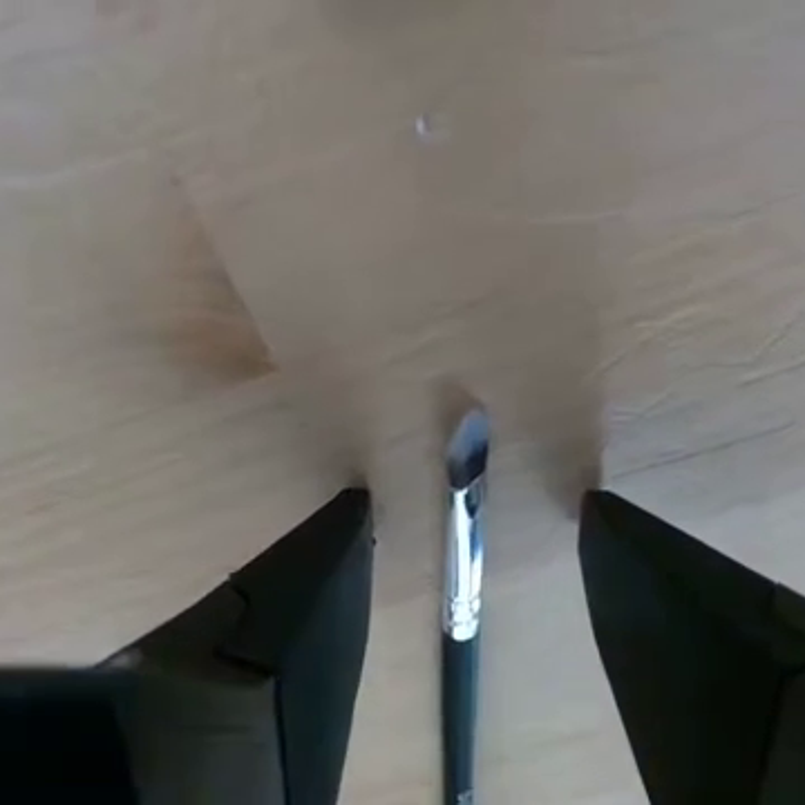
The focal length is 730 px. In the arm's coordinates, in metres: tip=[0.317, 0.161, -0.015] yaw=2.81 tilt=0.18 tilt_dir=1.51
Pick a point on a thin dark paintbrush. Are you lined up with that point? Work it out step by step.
Thin dark paintbrush: pixel (463, 562)
Where the gripper would land: (487, 519)
Offset right in the picture ≈ -0.004 m
Offset up in the picture ≈ -0.008 m
Picture right, in the arm's axes = (cos(yaw), sin(yaw)) = (cos(2.81), sin(2.81)) = (-0.946, 0.326)
Picture up, in the arm's axes = (-sin(yaw), cos(yaw)) = (-0.326, -0.946)
Move = offset right * picture right + offset up * picture up = -0.004 * (-0.946, 0.326) + (-0.008) * (-0.326, -0.946) = (0.006, 0.006) m
Goal = tip + move = (0.317, 0.161) + (0.006, 0.006) = (0.323, 0.167) m
Distance to move = sqrt(0.006^2 + 0.006^2) = 0.008 m
Lined up (within 0.02 m)? 0.008 < 0.02, so yes
